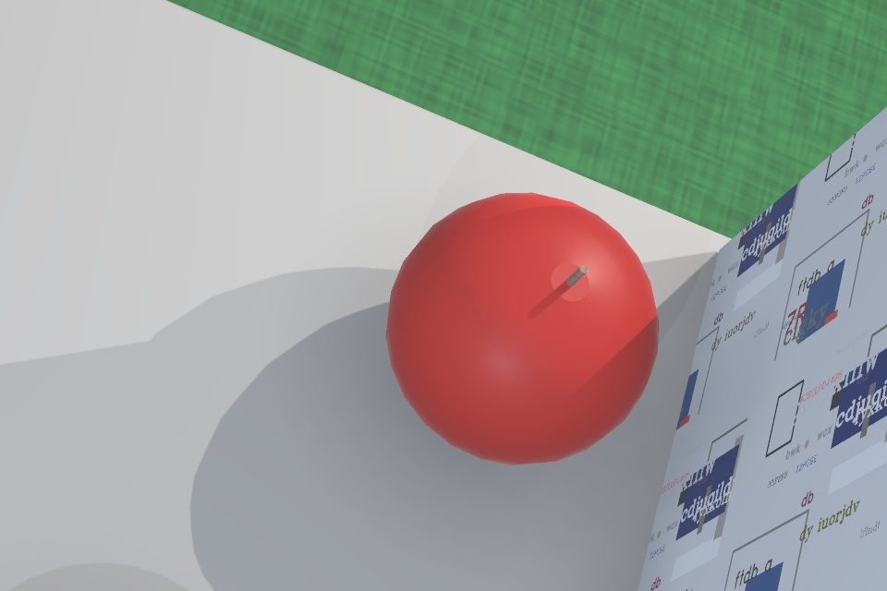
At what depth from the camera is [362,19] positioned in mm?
1436

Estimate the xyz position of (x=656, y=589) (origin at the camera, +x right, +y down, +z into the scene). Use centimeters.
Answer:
(6.7, 9.2, 61.5)

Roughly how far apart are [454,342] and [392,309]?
33 millimetres

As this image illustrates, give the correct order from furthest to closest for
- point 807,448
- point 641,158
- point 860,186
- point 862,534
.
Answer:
point 641,158, point 860,186, point 807,448, point 862,534

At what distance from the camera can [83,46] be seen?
63.8cm

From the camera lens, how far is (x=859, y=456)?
20.14 inches

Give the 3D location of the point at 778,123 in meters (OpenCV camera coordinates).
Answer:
(0.260, -0.134, 1.527)

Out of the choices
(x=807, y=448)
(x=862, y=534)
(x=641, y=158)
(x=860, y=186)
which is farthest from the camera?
(x=641, y=158)

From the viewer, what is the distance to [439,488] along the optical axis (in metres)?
0.622

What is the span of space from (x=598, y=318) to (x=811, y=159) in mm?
986

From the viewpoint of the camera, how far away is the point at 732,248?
67.7cm

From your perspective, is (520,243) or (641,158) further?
(641,158)

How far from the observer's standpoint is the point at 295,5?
142.1 cm

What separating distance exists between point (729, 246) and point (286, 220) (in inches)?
6.13

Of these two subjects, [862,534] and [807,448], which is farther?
[807,448]

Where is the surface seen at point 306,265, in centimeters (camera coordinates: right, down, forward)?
(-4.4, -1.0, 63.5)

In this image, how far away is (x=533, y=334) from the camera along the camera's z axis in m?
0.568

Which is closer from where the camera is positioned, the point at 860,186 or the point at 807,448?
the point at 807,448

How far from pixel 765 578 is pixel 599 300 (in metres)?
0.095

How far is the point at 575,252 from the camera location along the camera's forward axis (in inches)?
22.83

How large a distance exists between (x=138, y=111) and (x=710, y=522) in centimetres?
22.4

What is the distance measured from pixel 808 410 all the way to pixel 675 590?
78 mm

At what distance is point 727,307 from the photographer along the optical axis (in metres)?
0.657
